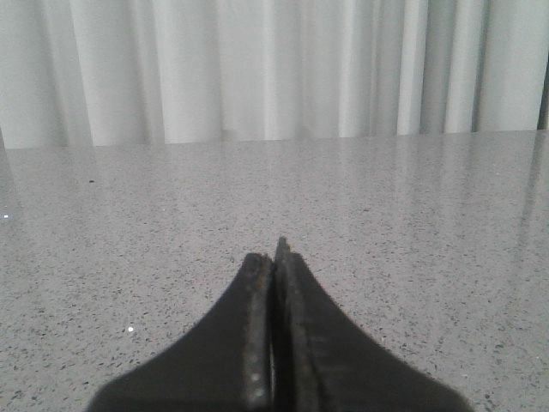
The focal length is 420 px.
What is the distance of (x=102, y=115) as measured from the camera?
0.736m

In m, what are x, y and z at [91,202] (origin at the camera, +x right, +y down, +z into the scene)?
(-0.211, 0.018, 0.487)

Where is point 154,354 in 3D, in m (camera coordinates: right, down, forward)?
(-0.069, 0.095, 0.242)

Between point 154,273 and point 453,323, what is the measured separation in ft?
0.704

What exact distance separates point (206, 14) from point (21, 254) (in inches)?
19.14

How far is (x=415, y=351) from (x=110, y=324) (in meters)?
0.187

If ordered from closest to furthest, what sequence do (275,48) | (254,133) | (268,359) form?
(268,359) < (275,48) < (254,133)

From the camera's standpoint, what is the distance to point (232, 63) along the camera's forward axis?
731mm

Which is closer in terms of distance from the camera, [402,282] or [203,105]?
[402,282]

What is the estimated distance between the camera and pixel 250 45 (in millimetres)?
711

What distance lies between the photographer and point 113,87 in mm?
729

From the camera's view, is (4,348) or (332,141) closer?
(4,348)

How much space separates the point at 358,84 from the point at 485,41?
22.9 centimetres

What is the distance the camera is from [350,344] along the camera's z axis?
0.241ft

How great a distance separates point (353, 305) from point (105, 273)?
0.630ft

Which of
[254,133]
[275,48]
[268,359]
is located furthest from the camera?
[254,133]

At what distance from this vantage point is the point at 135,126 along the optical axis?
30.07 inches

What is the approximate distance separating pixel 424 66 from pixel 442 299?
0.551 meters

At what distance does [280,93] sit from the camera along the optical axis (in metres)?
0.729

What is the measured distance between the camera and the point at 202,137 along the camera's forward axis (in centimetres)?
75.9

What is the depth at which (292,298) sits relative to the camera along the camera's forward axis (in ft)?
0.300

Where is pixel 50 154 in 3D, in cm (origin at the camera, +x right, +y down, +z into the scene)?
(-37.9, -5.4, 71.4)
